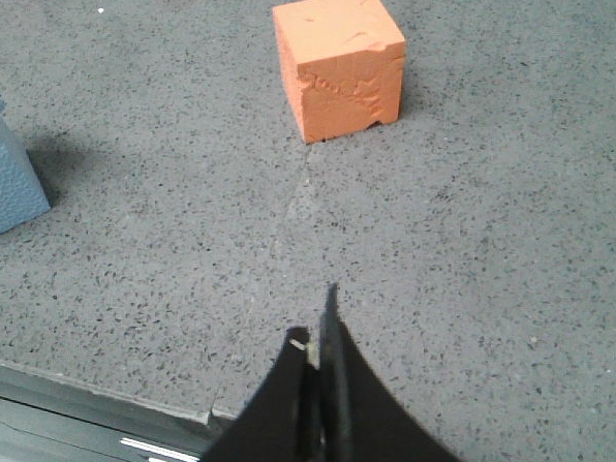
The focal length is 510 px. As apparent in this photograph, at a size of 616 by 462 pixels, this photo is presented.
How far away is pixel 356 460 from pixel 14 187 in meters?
0.276

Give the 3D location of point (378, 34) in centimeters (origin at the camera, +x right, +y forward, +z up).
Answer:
(3.9, 28.1, 10.8)

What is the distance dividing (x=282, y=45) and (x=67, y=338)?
200 millimetres

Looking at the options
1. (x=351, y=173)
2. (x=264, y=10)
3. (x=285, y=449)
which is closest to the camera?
(x=285, y=449)

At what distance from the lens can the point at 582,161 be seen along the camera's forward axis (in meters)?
0.295

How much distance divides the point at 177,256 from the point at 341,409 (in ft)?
0.693

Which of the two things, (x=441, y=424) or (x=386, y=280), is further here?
(x=386, y=280)

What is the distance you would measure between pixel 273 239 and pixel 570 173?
173mm

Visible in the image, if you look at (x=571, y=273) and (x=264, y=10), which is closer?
(x=571, y=273)

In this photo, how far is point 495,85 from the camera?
339 mm

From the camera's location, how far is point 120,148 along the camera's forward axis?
329 millimetres

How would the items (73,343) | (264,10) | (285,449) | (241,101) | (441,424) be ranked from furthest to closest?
(264,10) → (241,101) → (73,343) → (441,424) → (285,449)

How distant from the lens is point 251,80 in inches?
14.19

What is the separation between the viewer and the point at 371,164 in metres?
0.305

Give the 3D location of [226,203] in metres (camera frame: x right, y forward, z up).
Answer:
(-0.047, 0.296, 0.016)

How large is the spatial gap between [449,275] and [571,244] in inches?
2.60

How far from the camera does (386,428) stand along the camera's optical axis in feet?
0.242

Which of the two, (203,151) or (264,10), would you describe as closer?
(203,151)

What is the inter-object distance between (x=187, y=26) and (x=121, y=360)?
27.5 cm

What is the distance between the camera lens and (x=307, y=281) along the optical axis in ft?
0.859

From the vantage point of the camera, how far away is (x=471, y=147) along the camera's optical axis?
0.308 metres

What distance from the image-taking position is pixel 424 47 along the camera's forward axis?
0.369m

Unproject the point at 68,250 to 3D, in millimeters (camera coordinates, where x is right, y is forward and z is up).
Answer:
(-132, 284, -11)
